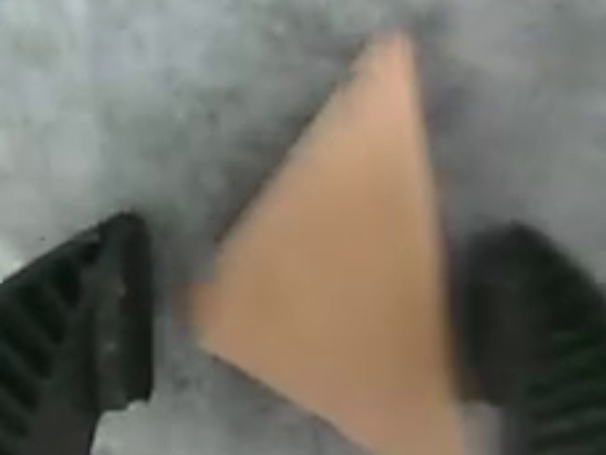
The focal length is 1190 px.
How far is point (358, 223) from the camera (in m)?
0.132
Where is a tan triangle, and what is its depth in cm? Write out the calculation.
Pixel: (324, 297)
Edge pixels: (192, 296), (444, 265)
Size in pixels = sqrt((444 - 192)**2 + (296 - 265)**2) = 254 px
True size ~ 2.9 cm
Distance = focal length * true size / size in pixels = 1190 * 2.9 / 254 = 13.6 cm
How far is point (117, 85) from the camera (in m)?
0.142
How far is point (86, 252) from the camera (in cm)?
12.1
